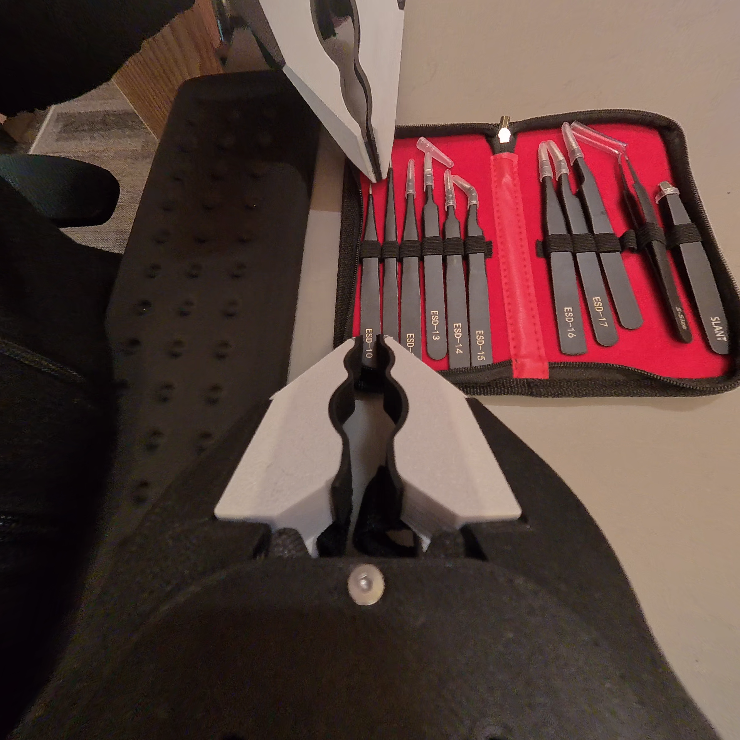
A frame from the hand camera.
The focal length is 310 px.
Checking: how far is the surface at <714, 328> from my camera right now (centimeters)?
14.0

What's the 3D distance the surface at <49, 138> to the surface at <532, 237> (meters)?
2.093

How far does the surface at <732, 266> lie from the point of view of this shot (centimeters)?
15.7

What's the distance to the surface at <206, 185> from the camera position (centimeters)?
17.9

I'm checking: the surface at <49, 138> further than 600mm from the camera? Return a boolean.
true

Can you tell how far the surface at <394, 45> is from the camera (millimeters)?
144

